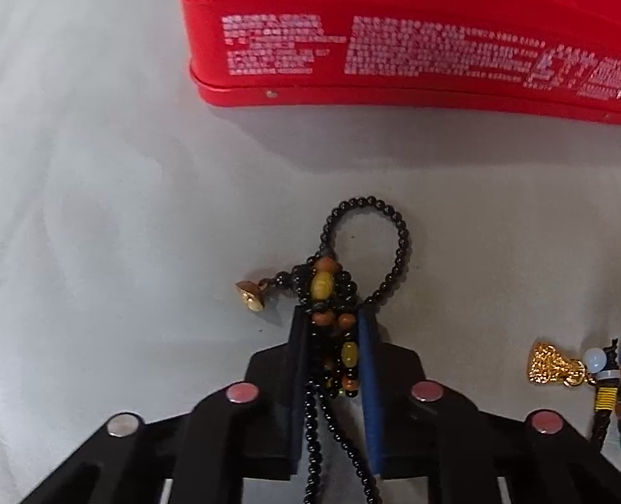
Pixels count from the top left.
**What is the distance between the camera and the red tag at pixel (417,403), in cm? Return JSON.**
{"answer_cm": null}

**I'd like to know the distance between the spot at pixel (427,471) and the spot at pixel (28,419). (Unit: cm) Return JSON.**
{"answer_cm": 13.1}

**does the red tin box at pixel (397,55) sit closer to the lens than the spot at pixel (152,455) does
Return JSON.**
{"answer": false}

